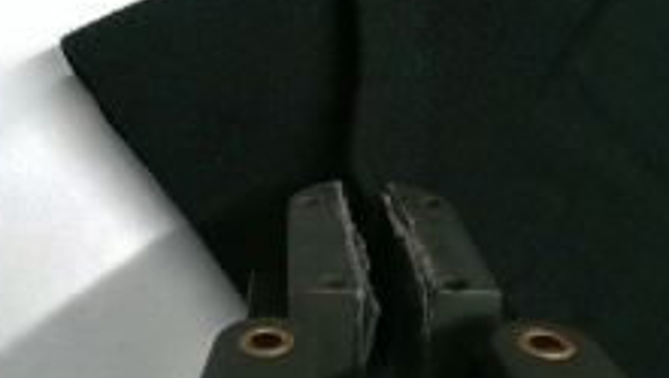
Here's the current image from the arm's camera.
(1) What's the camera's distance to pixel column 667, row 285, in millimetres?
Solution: I'd estimate 161 millimetres.
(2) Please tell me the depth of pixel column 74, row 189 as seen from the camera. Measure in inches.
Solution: Maybe 4.6 inches.
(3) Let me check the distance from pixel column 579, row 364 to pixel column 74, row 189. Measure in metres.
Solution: Estimated: 0.088 metres.
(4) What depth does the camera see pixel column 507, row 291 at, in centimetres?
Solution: Pixel column 507, row 291 sits about 12.8 centimetres away.
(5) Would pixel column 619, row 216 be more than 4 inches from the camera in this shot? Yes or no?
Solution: yes
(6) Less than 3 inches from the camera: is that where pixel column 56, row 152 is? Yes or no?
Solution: no
